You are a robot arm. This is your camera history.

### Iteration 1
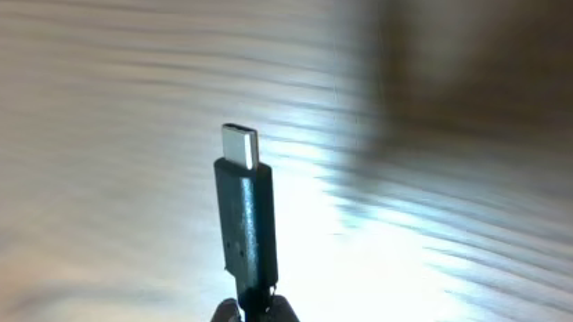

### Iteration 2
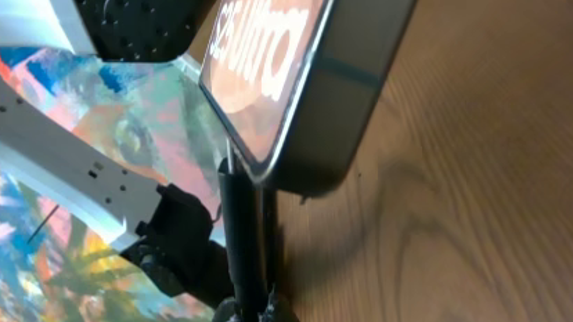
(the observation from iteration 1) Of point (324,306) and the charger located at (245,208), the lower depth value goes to the charger located at (245,208).
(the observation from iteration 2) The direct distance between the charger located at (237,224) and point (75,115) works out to 1.05 metres.

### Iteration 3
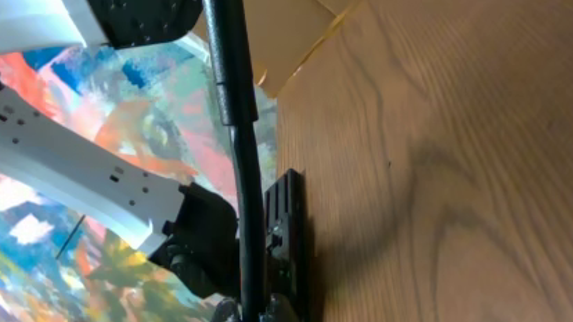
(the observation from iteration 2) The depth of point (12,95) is 0.36 metres.

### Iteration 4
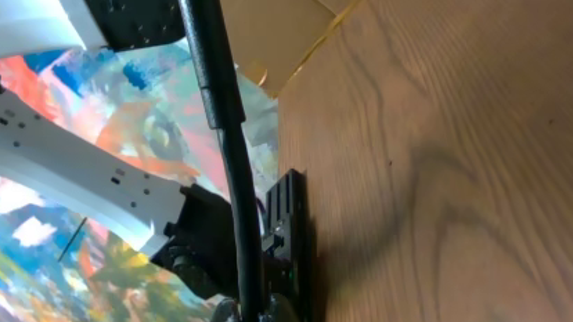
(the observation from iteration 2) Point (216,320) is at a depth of 0.09 metres.
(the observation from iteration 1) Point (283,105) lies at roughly 0.13 metres from the camera.
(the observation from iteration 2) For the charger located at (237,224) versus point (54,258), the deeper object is point (54,258).
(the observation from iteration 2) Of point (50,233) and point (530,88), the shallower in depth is point (530,88).
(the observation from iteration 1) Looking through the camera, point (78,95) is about 0.15 metres away.
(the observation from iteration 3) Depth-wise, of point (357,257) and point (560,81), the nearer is point (560,81).
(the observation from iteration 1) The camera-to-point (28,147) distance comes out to 0.17 metres.
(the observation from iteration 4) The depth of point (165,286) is 1.38 metres.
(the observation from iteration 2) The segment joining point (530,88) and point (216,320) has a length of 0.40 metres.
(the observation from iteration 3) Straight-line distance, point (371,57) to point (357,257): 0.35 metres.
